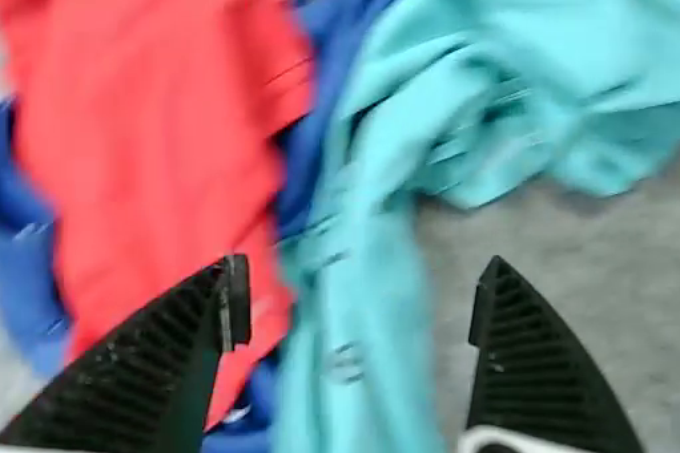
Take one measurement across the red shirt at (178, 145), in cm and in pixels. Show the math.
Physical span: about 11.0 cm
Edge pixels: (30, 176), (289, 123)
Span in pixels = sqrt((289 - 30)^2 + (176 - 123)^2) = 264 px
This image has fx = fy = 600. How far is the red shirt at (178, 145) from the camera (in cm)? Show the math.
Distance from the camera = focal length * physical span / span in pixels = 600 * 11.0 / 264 = 25.0 cm
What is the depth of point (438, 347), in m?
0.254
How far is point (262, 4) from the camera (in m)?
0.240
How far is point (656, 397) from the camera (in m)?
0.247
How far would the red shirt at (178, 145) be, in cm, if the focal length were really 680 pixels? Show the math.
Distance from the camera = focal length * physical span / span in pixels = 680 * 11.0 / 264 = 28.3 cm
